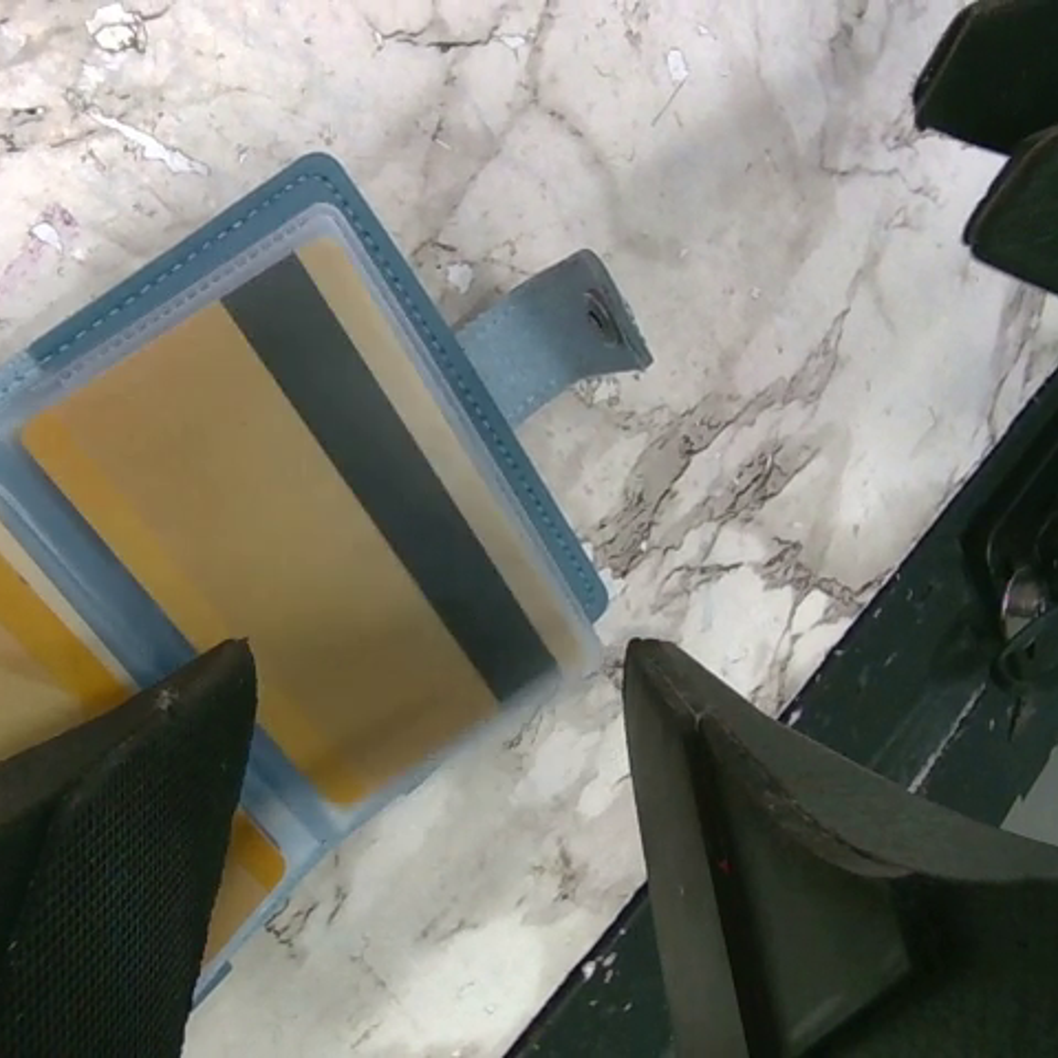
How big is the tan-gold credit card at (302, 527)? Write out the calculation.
Real size: about 8.7 cm
Opposite edges: (173, 328), (444, 746)
Size in the image = sqrt((444 - 173)^2 + (746 - 328)^2) = 498 px
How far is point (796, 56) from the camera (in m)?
0.249
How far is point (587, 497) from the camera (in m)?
0.218
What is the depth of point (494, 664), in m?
0.177
